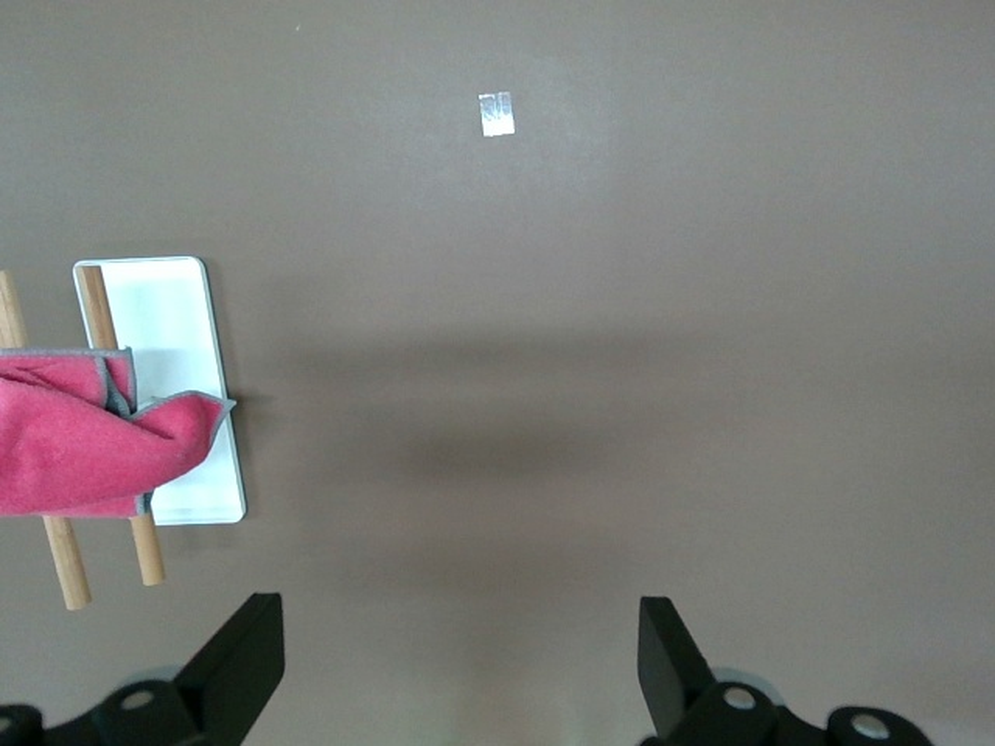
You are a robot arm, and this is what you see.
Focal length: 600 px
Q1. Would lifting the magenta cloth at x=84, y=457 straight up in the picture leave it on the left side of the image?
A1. Yes

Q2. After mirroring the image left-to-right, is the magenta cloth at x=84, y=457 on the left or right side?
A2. Right

